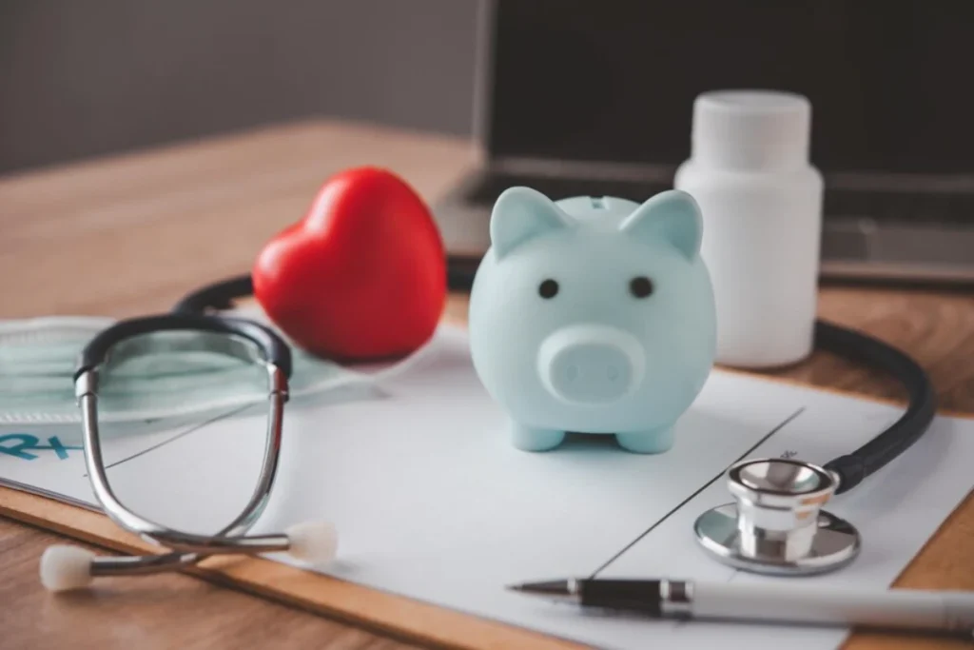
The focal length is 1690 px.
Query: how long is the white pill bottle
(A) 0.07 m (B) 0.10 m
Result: B
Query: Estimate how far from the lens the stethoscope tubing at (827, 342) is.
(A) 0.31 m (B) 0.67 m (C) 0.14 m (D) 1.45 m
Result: B
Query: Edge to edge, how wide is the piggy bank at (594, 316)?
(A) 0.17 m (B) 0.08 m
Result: B
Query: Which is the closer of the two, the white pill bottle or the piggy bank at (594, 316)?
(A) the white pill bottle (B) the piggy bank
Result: B
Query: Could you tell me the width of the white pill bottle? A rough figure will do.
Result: 0.04 m
